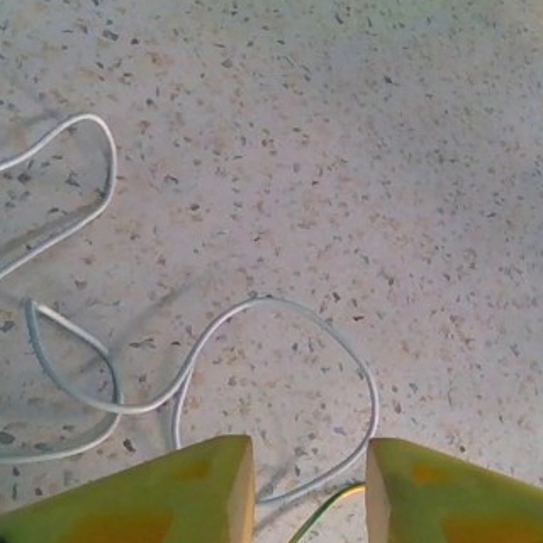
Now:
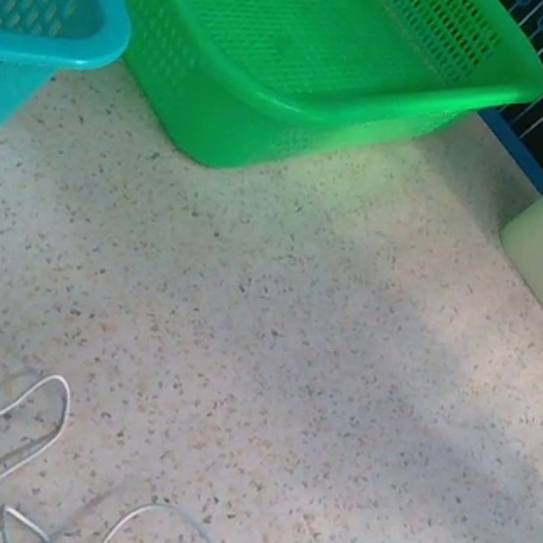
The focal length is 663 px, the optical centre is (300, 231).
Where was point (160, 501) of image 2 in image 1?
[261, 297]
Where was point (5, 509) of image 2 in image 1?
[36, 309]
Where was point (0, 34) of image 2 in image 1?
out of view
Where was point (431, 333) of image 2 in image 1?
out of view
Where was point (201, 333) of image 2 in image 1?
[291, 74]
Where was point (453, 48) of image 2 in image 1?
out of view
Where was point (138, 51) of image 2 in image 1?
out of view
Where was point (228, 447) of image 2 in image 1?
[344, 226]
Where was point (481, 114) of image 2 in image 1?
out of view
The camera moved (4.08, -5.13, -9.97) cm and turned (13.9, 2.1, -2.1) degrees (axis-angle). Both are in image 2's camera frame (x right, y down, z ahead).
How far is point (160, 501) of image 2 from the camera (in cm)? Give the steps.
Match in image 1: (261, 297)
Lens distortion: small
Without the rotation = (261, 297) rotated by (-13.9, -2.1, 2.1) degrees = (228, 465)
Parallax in x = 228 − 160 = 68 px
Pixels from centre = 228 − 300 = -72 px
Depth = (focal length × move right − pixels from centre × move ahead) / parallax = (663 × 4.08 − (-72) × (-9.97)) / 68 = (2705.04 − 717.84) / 68 = 1987.2 / 68 = 29.2 cm
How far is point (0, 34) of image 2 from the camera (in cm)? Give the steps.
Match in image 1: out of view, so can't triangulate
Depth by eye ≈ 24.0 cm
